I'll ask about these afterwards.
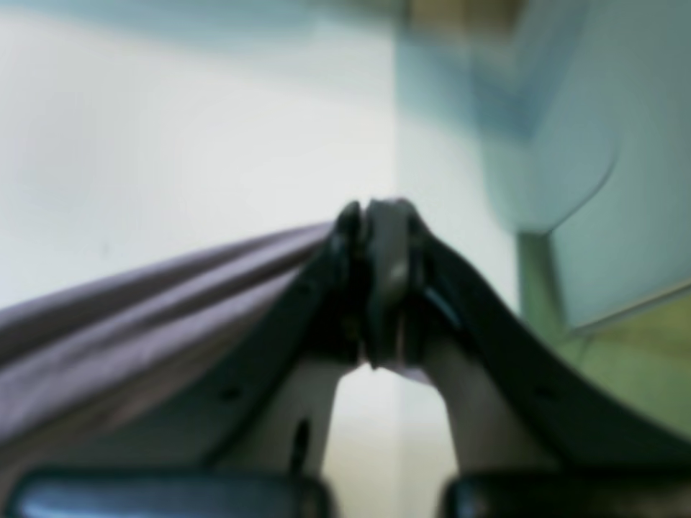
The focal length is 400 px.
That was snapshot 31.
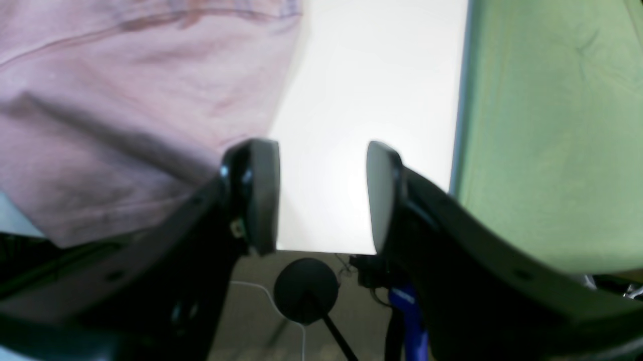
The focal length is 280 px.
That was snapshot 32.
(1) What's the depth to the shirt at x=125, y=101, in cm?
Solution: 15.8
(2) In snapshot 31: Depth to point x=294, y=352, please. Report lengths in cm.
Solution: 7.0
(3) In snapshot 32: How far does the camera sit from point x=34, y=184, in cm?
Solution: 14.5
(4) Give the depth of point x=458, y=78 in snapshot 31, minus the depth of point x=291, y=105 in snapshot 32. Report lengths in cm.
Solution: 27.1
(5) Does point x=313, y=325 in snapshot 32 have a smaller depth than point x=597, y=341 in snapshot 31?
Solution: No.
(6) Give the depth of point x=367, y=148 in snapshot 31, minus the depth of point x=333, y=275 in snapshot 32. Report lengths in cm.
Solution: -59.8
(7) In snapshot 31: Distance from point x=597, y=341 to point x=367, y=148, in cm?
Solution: 29.3
